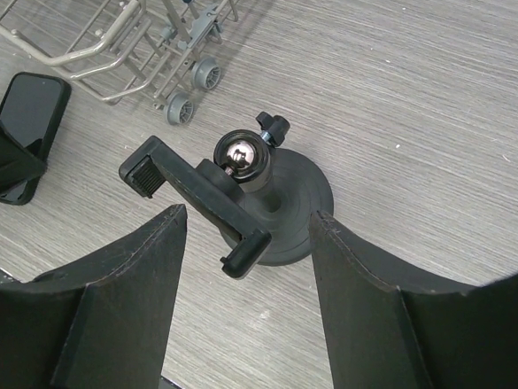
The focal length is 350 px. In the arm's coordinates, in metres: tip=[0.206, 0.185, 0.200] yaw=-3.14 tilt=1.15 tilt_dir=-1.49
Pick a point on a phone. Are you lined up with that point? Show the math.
Phone: pixel (37, 96)
Where the gripper would land if lowered straight down: (246, 217)
Gap right in the image ≈ -0.275 m
Gap up in the image ≈ 0.166 m
Image right, in the arm's axes = (cos(yaw), sin(yaw)) = (cos(-3.14), sin(-3.14)) = (-1.000, -0.002)
Image up, in the arm's axes = (-sin(yaw), cos(yaw)) = (0.002, -1.000)
Move = gap right · image right + gap up · image up = -0.275 · (-1.000, -0.002) + 0.166 · (0.002, -1.000) = (0.275, -0.165) m
New position = tip + move = (0.206, 0.185) + (0.275, -0.165) = (0.481, 0.020) m
Length of the move = √(0.275² + (-0.165)²) = 0.321 m
Lined up (within 0.02 m)? 0.321 ≥ 0.02, so no
